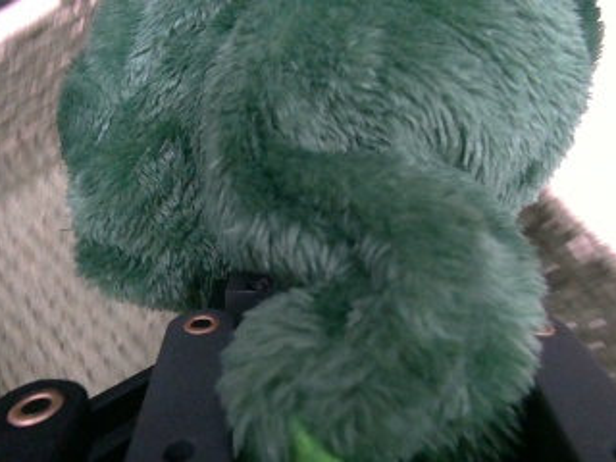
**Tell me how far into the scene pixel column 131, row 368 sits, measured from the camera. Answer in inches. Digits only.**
9.6

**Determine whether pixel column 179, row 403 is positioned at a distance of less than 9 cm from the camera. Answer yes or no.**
Yes

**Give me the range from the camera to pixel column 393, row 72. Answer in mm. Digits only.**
75

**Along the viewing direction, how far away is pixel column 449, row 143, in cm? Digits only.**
7.6

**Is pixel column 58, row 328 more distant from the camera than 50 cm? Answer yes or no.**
No

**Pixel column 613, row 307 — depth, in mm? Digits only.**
143

